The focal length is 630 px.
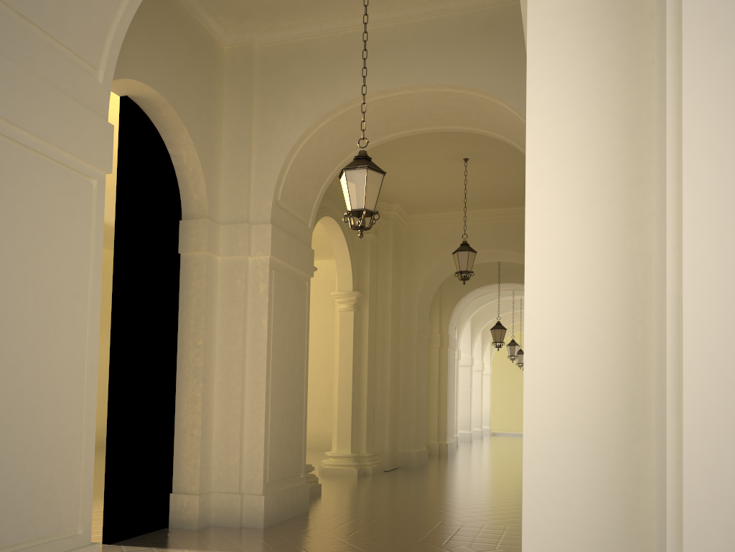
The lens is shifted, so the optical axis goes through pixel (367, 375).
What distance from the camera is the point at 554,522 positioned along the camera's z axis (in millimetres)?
2817

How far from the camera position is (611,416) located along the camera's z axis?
9.08ft

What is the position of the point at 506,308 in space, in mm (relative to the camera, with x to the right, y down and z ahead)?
(6441, -3136, 29149)

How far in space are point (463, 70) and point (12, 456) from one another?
6.50 m

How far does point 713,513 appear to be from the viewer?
89.5 inches

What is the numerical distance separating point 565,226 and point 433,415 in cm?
1795

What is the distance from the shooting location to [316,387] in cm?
2208

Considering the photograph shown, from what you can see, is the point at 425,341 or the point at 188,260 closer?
the point at 188,260

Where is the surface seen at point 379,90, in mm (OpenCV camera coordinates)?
(151, -3623, 7988)

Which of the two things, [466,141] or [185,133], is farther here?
[466,141]

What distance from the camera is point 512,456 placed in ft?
69.7

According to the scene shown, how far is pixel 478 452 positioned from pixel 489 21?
16.7 metres

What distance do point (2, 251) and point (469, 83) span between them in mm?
5655

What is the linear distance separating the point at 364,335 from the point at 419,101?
23.8ft

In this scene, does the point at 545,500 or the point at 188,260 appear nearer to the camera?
the point at 545,500

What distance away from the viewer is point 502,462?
1867 centimetres

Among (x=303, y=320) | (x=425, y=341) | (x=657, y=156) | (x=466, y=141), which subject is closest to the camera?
(x=657, y=156)

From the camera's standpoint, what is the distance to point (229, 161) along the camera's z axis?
8.49 metres

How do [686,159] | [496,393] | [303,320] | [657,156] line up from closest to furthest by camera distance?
1. [686,159]
2. [657,156]
3. [303,320]
4. [496,393]

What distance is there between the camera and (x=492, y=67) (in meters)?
7.56

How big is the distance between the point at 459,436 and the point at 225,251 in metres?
18.8

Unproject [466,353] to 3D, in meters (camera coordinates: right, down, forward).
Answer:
(4.68, -1.09, 29.57)

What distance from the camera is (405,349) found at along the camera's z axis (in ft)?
54.1
